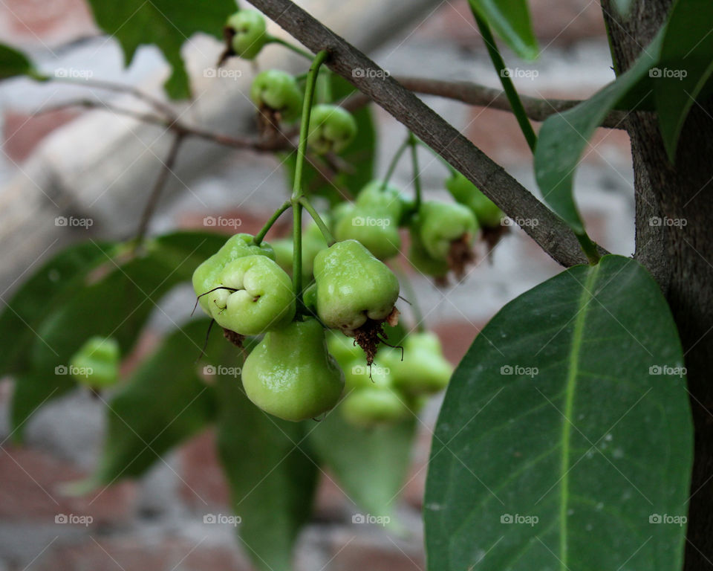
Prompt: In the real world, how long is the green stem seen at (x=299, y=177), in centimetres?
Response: 7.3 cm

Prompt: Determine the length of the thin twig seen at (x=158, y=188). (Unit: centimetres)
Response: 5.2 cm

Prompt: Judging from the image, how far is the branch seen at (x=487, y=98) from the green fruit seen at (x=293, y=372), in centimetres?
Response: 11.7 cm

